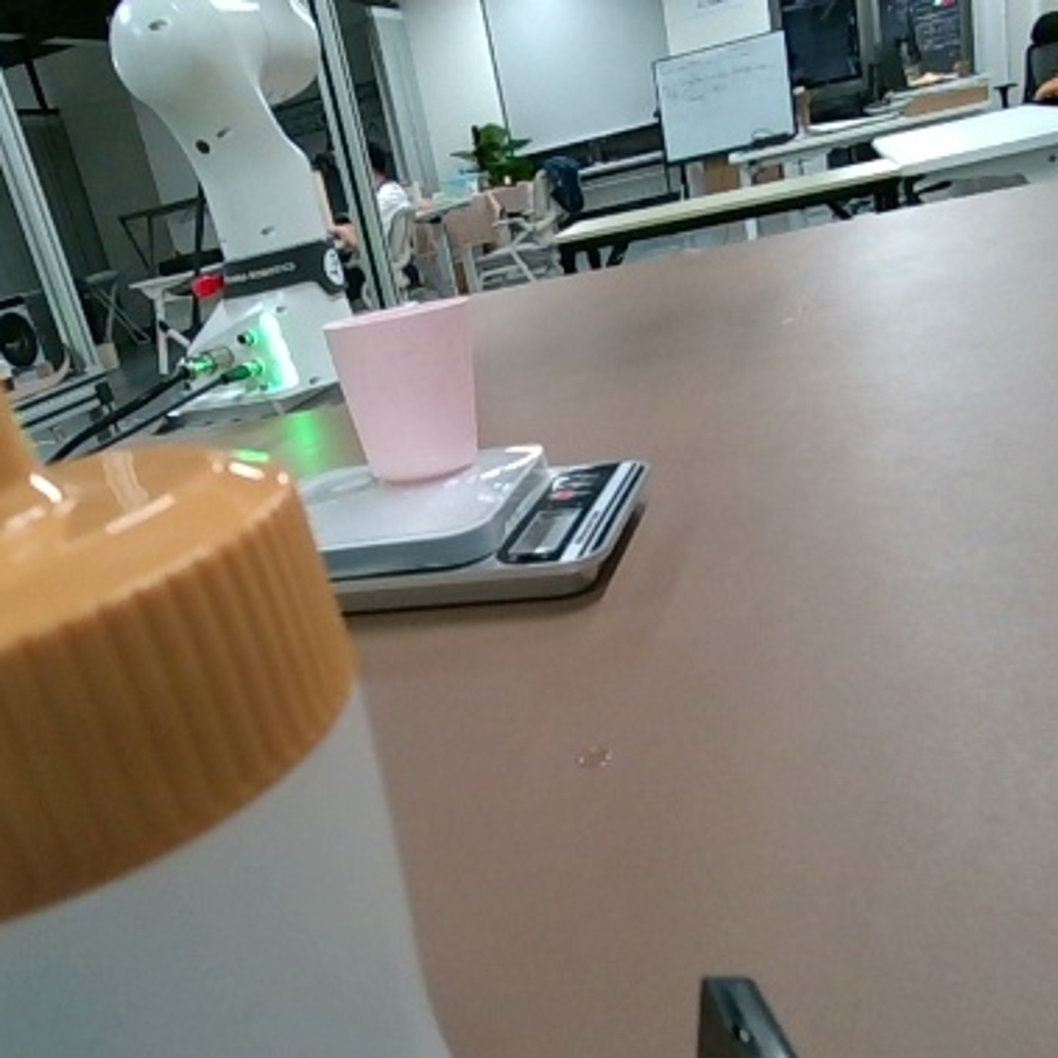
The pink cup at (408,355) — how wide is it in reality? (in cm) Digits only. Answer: 6.5
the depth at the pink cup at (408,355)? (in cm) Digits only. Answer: 53.5
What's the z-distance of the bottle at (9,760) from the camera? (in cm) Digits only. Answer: 6.5
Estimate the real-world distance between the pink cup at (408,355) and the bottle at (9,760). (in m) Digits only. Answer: 0.488
